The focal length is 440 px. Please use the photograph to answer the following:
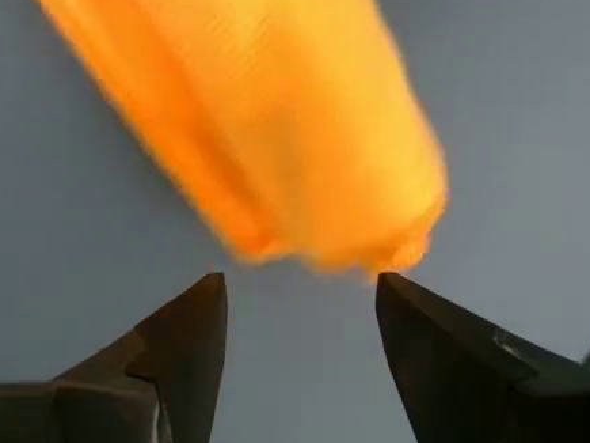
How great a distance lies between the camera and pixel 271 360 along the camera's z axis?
16.7 centimetres

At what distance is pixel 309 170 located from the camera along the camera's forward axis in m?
0.10

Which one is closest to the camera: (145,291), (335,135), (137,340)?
(137,340)

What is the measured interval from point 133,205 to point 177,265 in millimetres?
24

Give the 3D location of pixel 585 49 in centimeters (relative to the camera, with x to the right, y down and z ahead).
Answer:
(11.6, -6.9, 18.4)

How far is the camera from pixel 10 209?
0.361 ft

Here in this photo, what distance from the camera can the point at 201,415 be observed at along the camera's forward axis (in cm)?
8.0

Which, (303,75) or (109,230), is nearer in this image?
(303,75)

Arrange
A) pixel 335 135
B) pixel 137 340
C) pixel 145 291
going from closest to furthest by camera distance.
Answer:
pixel 137 340 < pixel 335 135 < pixel 145 291

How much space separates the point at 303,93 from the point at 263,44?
12mm

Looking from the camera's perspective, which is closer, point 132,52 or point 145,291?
point 132,52

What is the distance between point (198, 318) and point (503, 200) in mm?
160

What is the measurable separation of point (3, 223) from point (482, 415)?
11.7 cm

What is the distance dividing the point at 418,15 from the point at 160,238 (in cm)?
11.1

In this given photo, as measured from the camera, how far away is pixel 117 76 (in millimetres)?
87

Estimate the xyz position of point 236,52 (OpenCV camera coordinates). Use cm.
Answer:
(-1.2, -3.3, 8.6)

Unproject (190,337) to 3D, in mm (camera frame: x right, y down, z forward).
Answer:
(-17, 19, 72)

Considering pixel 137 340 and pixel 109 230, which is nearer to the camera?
pixel 137 340

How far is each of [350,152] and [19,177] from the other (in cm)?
8.5

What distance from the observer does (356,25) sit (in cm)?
9.1

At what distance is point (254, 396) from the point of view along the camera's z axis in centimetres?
17.0

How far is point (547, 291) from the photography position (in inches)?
9.13

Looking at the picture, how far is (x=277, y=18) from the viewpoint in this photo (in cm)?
8.5
